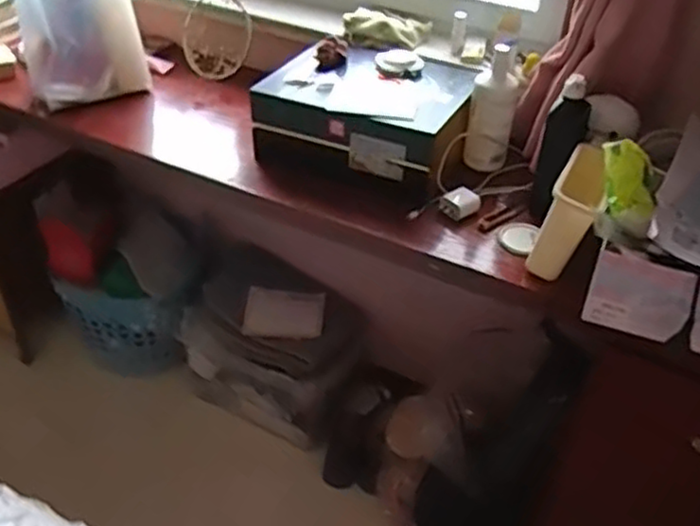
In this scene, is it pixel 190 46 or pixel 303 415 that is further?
pixel 303 415

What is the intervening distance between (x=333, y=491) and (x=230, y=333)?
1.393 ft

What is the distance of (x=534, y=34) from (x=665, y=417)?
65.6cm

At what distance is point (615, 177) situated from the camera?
2.816 ft

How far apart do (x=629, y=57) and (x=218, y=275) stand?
3.387 feet

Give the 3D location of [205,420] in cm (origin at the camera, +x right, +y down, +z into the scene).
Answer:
(-35.0, 38.2, 175.0)

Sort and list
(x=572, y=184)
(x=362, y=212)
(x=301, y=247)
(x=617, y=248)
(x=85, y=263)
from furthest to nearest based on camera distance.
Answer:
(x=85, y=263)
(x=301, y=247)
(x=362, y=212)
(x=572, y=184)
(x=617, y=248)

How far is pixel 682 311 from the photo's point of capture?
814 millimetres

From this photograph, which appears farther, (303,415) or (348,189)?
(303,415)

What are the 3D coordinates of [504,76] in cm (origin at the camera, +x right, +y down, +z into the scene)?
(23.3, -28.2, 108.8)

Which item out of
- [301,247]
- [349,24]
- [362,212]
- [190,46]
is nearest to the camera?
[362,212]

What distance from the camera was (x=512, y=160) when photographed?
3.829ft

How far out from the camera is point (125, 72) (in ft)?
4.35

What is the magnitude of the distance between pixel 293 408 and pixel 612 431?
69.4 centimetres

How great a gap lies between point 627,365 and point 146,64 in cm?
101.2

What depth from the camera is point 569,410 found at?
128.0cm

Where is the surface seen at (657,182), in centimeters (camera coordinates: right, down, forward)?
(37.8, -9.9, 88.4)

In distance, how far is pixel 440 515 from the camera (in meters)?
1.45

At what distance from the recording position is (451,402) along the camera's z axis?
1255 mm

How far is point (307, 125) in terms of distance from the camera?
112.1 centimetres

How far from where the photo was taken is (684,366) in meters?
1.12

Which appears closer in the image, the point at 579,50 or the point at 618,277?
the point at 618,277

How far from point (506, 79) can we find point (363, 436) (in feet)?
2.83
